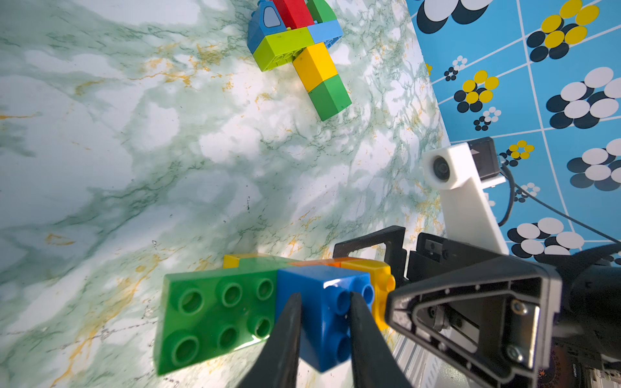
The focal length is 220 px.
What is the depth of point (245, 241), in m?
0.203
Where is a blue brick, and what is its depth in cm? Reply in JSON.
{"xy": [324, 285], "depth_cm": 9.0}
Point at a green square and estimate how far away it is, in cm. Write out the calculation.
Position in the image: (331, 100)
Opposite edges: (314, 105), (346, 89)
Span in the image = √((346 - 314)² + (105 - 89)²) = 36 px
Real span ≈ 4.3 cm
Depth = focal length × real span / span in the image = 220 × 4.3 / 36 = 26.3 cm
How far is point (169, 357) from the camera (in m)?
0.082
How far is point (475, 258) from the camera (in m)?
0.151
